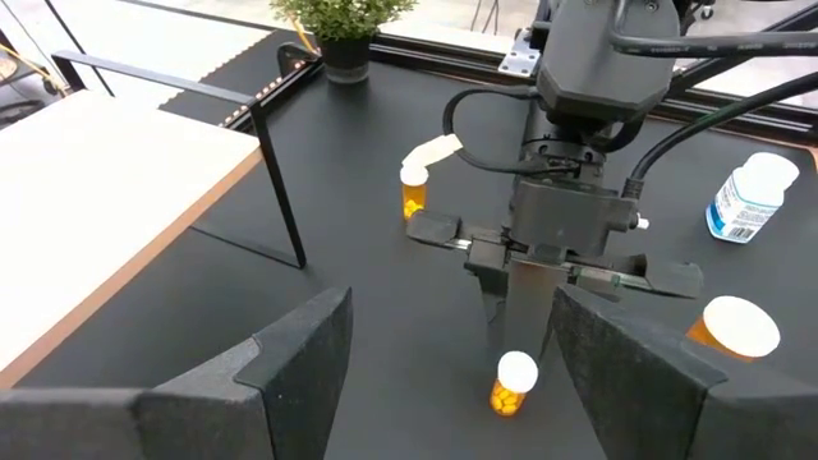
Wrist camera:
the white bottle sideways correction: Right by 12.3 in
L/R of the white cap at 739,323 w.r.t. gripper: Right
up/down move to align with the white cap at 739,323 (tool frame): Down by 4.1 in
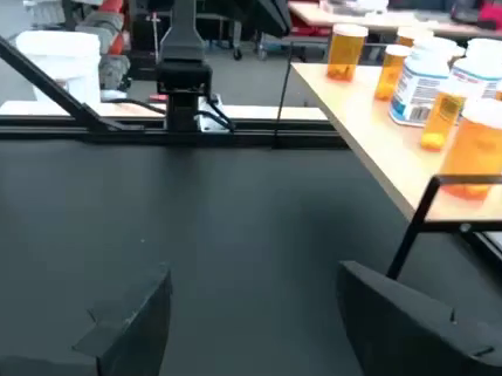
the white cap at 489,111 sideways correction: Right by 7.5 in
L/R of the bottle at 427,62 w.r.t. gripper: Right
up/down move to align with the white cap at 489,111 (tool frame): Up by 1.1 in
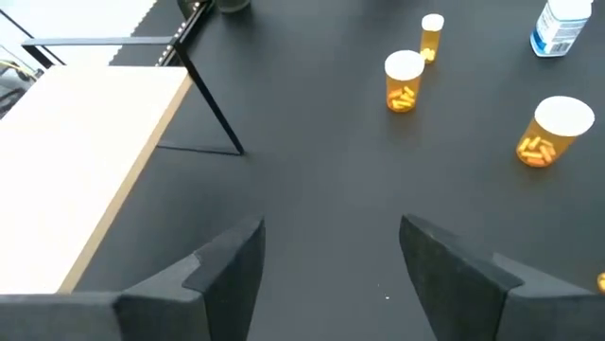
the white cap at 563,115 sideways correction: Right by 9.4 in
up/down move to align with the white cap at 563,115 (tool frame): Up by 0.3 in
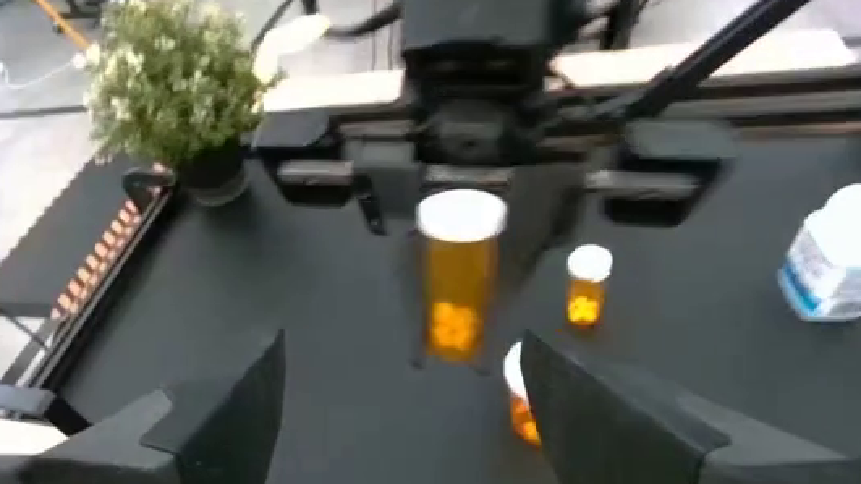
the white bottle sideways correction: Right by 11.4 in
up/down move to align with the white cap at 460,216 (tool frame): Up by 0.4 in
